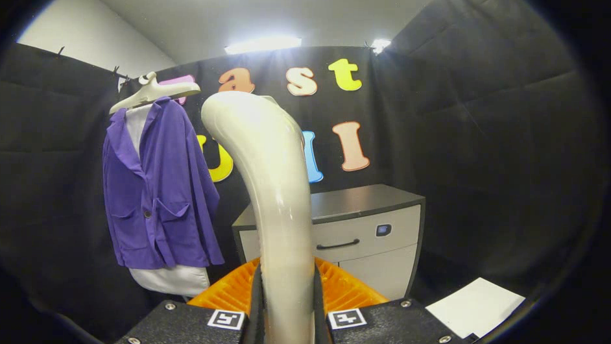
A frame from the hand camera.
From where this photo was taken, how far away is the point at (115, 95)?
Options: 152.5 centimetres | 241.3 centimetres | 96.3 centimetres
96.3 centimetres
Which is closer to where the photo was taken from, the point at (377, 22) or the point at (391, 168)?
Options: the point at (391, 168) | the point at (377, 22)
the point at (391, 168)
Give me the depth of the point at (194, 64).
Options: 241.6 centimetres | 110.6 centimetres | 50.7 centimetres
110.6 centimetres
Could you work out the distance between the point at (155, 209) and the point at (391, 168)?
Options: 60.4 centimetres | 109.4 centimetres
109.4 centimetres
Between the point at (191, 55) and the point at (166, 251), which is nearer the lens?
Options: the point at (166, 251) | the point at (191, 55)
the point at (166, 251)
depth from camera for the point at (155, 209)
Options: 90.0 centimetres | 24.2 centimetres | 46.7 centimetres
46.7 centimetres
